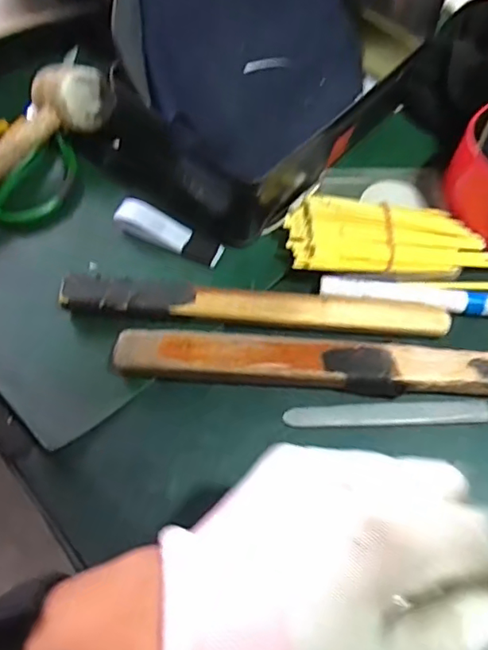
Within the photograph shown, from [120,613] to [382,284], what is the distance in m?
0.270

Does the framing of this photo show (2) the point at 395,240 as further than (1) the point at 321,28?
No

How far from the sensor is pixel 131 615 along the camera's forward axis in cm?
19.7

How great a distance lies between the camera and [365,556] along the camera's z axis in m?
0.184

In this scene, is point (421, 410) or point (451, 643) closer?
point (451, 643)

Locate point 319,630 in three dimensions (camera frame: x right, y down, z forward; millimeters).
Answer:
(25, 100, 180)

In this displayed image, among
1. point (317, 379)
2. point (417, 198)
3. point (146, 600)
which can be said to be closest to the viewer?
point (146, 600)

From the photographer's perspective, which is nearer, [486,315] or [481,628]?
[481,628]

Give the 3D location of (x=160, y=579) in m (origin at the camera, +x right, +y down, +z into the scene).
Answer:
(-0.031, 0.095, 0.204)

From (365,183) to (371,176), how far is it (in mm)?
10

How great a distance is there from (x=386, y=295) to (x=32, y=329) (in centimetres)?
24.4

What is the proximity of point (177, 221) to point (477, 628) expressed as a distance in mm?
312

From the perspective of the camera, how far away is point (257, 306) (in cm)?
36.7

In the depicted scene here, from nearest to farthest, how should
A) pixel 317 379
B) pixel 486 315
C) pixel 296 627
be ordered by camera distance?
pixel 296 627 → pixel 317 379 → pixel 486 315

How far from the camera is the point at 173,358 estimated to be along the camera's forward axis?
0.339 m

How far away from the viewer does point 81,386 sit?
35.1 centimetres

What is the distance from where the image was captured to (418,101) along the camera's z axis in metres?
0.467

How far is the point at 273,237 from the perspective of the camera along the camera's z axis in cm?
41.2

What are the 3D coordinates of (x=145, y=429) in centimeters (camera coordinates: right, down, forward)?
(-6.1, 6.5, 33.9)

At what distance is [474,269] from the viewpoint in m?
0.400

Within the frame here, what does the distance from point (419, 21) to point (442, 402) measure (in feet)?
1.143

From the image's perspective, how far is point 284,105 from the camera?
0.410 meters

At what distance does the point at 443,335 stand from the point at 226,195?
0.177 m
